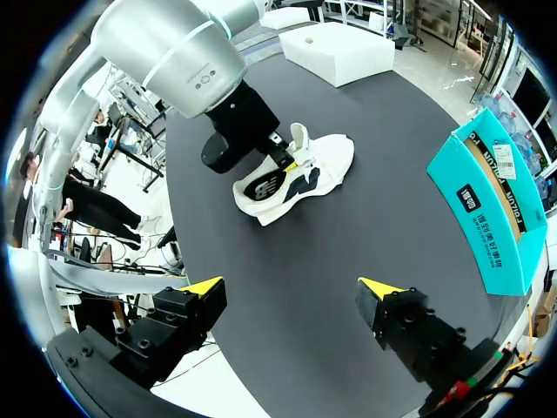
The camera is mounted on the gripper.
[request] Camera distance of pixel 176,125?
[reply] About 65.4 cm
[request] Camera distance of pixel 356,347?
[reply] About 29.8 cm
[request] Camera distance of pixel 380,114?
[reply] About 43.5 cm
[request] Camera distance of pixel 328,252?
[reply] About 37.0 cm
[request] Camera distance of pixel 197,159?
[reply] About 53.6 cm
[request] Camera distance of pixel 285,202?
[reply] About 36.2 cm
